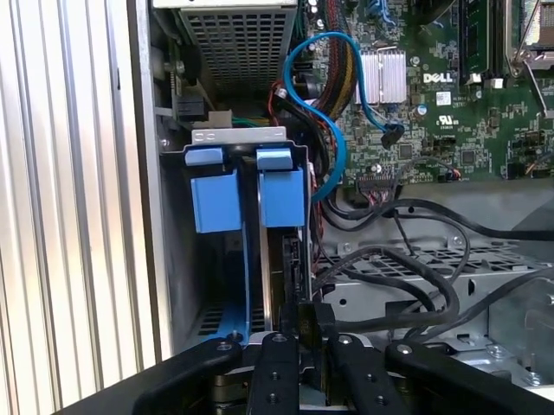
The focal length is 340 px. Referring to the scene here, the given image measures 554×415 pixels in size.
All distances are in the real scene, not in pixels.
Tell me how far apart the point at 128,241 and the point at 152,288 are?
18.2 centimetres

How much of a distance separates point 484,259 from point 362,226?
0.099m

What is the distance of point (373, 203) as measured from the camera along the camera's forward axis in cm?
29.5

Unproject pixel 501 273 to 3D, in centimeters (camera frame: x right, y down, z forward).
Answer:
(15.1, 4.2, 22.8)

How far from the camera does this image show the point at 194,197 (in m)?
0.161

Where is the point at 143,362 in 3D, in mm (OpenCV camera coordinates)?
(-129, 146, 327)

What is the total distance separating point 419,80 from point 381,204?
0.369ft

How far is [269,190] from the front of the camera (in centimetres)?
16.0

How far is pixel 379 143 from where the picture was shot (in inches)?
11.73

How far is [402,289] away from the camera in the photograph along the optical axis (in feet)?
0.742

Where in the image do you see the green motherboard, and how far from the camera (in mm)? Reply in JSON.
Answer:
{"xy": [450, 147], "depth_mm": 302}

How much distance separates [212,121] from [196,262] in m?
0.095

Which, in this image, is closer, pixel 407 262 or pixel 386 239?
pixel 407 262

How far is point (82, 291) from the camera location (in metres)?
0.317

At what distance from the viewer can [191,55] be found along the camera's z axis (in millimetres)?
183

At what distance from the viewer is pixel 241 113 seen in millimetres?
289

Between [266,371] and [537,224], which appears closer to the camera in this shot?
[266,371]

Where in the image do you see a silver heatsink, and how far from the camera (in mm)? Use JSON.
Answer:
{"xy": [381, 77], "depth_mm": 288}

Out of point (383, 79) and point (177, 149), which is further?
point (383, 79)
